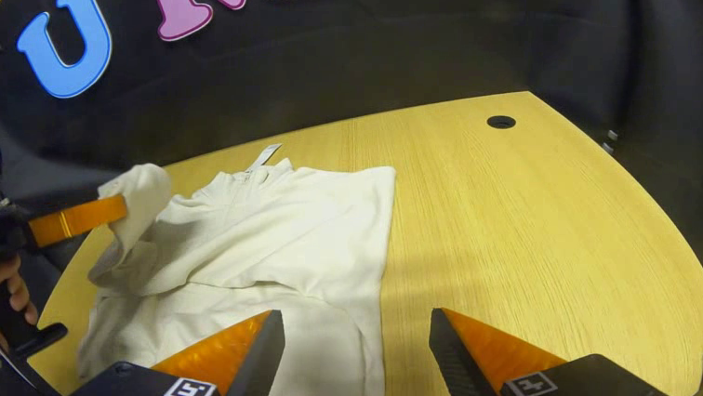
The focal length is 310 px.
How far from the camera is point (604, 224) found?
26.0cm

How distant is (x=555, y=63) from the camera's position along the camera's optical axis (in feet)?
1.542

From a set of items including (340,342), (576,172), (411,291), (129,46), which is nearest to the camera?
(340,342)

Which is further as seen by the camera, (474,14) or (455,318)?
(474,14)

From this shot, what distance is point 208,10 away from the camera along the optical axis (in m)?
0.375

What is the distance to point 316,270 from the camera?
1.041 ft

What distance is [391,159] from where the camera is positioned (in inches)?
19.14

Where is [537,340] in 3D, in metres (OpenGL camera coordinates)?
(0.164, -0.145, -0.197)

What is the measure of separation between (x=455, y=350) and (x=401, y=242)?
0.784 feet

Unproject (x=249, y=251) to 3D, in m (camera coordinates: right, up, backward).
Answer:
(-0.126, -0.076, -0.351)

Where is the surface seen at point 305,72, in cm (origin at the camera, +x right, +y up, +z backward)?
(-8.8, 27.2, -51.8)

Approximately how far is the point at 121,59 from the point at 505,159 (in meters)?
0.760

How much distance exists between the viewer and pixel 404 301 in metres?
0.276

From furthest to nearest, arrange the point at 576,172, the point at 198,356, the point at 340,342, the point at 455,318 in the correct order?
the point at 576,172
the point at 340,342
the point at 455,318
the point at 198,356

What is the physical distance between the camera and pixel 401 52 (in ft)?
1.597

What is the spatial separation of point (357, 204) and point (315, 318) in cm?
17.8

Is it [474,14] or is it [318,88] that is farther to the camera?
[318,88]

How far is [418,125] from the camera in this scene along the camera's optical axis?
21.89 inches

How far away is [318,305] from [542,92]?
66.5 centimetres

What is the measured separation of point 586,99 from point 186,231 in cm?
88.9

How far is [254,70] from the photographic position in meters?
0.502

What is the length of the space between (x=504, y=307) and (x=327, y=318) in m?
0.169
